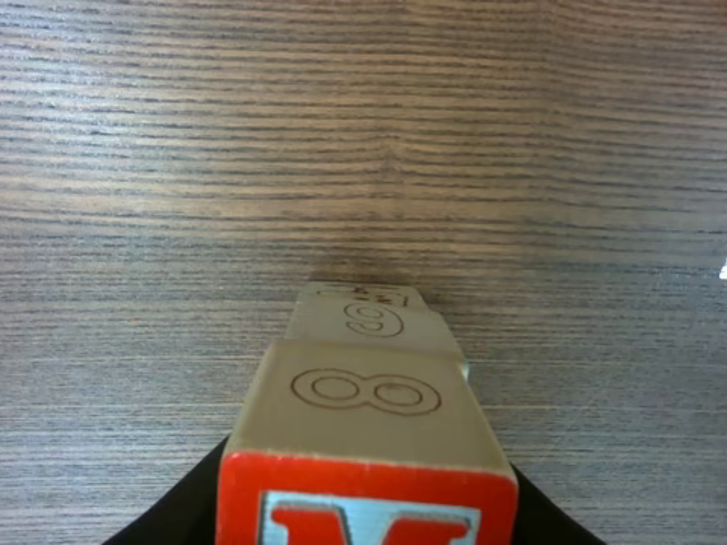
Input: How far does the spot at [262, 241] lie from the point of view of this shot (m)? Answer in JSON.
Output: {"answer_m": 0.134}
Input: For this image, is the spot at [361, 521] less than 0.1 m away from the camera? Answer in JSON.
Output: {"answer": true}
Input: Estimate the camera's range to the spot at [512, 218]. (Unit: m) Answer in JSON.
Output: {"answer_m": 0.136}
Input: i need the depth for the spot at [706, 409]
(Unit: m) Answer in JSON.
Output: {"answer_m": 0.151}
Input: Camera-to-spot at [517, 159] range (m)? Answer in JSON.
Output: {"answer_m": 0.132}
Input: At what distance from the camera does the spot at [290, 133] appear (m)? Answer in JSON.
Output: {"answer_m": 0.128}
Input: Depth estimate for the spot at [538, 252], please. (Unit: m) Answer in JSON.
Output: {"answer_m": 0.138}
